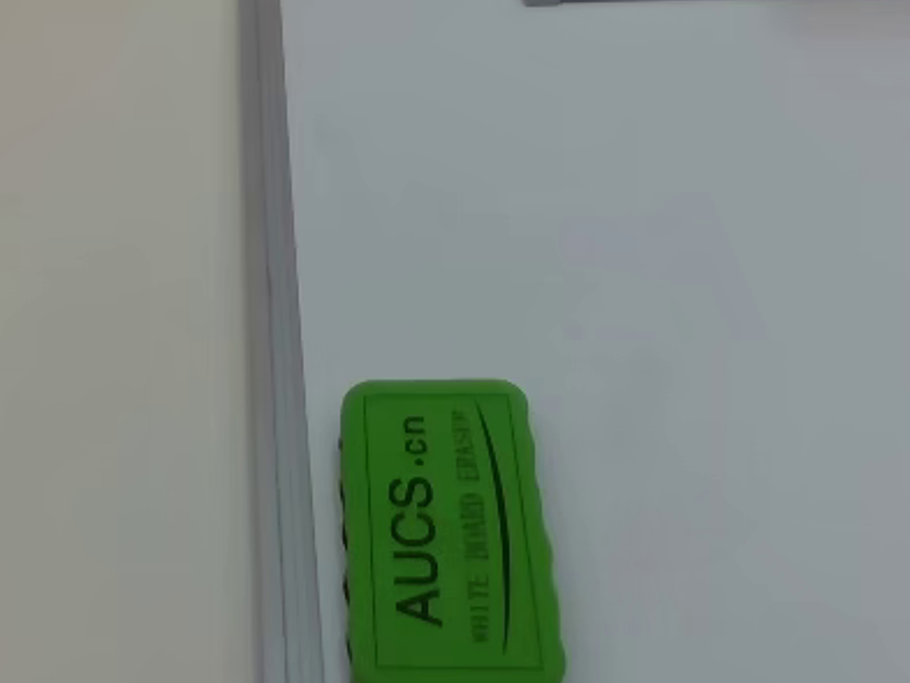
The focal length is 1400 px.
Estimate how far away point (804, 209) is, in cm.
47.9
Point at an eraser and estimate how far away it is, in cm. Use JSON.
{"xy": [450, 552], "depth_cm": 36.5}
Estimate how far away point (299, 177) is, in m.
0.483
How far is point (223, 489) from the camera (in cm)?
40.9
